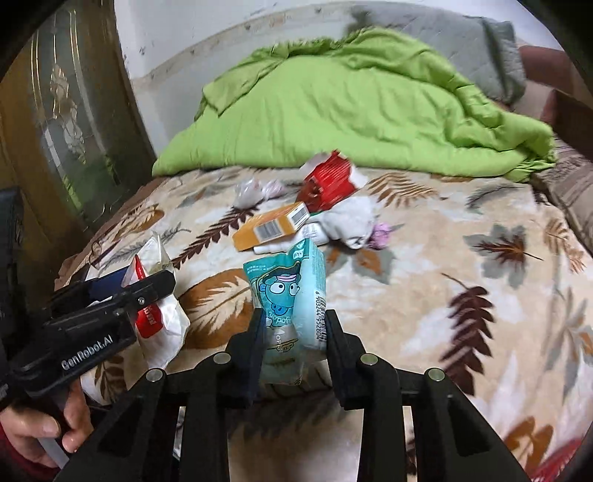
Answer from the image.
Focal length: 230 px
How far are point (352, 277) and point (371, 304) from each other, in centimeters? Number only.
4.2

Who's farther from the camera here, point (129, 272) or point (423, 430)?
point (129, 272)

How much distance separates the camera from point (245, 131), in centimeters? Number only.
54.1

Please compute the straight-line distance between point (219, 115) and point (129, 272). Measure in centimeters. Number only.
60.4

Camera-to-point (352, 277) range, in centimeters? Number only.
24.7

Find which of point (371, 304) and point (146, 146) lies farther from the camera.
point (146, 146)

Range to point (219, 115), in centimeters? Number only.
56.6

